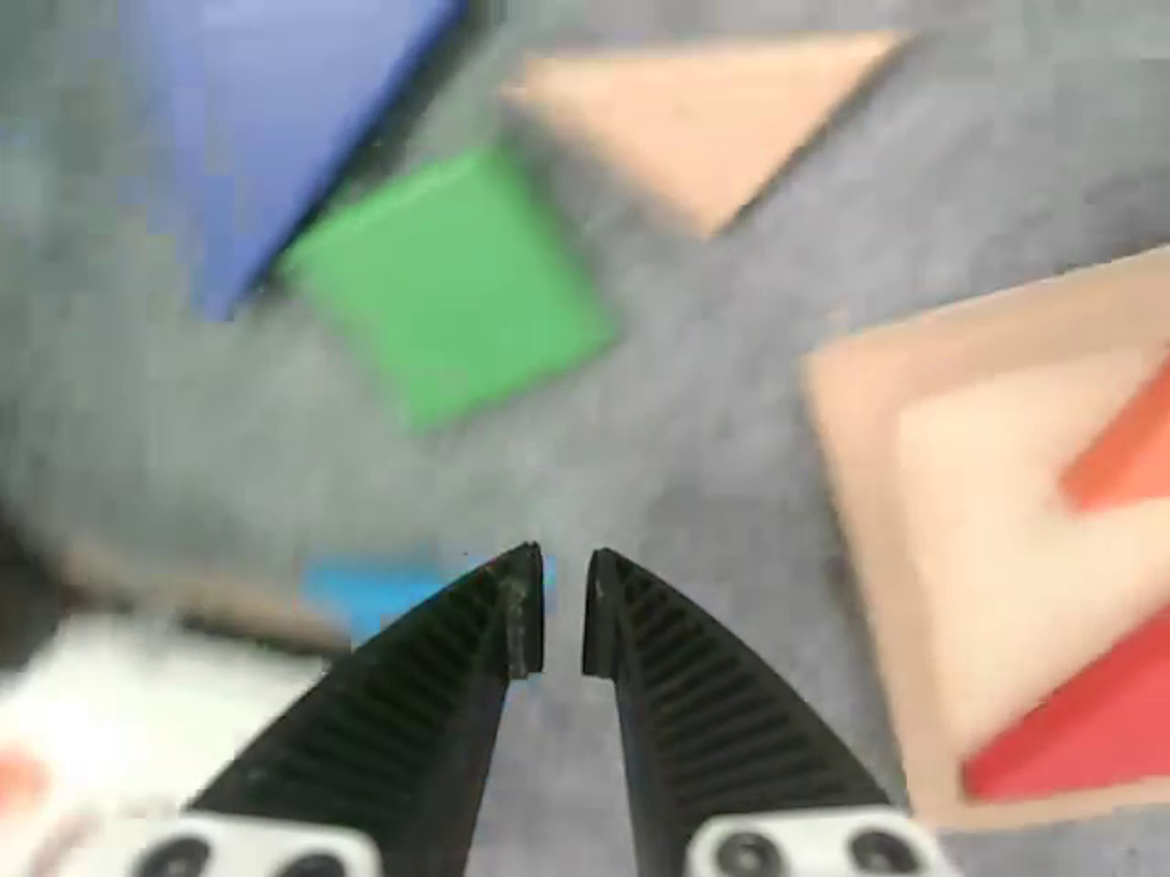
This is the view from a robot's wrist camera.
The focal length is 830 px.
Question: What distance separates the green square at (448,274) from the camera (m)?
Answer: Roughly 0.121 m from the viewpoint.

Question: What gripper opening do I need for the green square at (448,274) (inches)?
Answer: About 1.4 in.

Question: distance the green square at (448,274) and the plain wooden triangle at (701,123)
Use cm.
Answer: That's roughly 4.1 cm.

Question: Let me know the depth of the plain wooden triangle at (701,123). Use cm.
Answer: It's 11.4 cm away.

